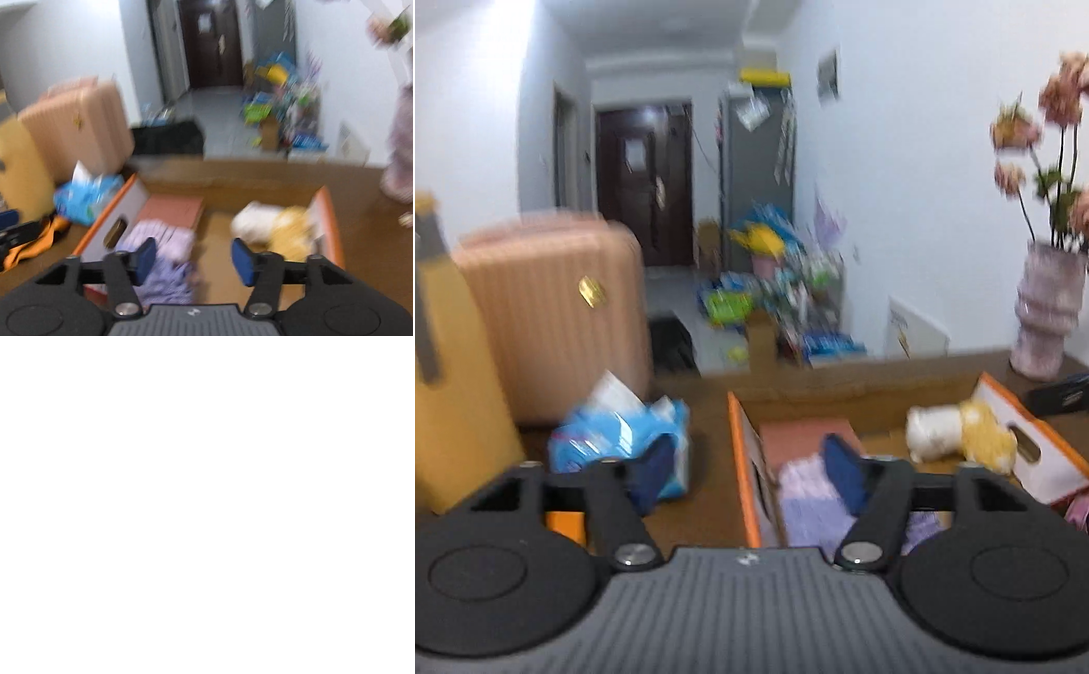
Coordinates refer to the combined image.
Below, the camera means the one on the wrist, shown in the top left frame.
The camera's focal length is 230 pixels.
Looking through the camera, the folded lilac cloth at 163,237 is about 0.31m away.
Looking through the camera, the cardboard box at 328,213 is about 0.27m away.
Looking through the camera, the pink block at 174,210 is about 0.37m away.
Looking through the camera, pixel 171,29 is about 3.64m away.
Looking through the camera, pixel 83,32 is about 2.17m away.
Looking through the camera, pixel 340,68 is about 1.17m away.
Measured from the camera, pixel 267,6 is 2.15m away.
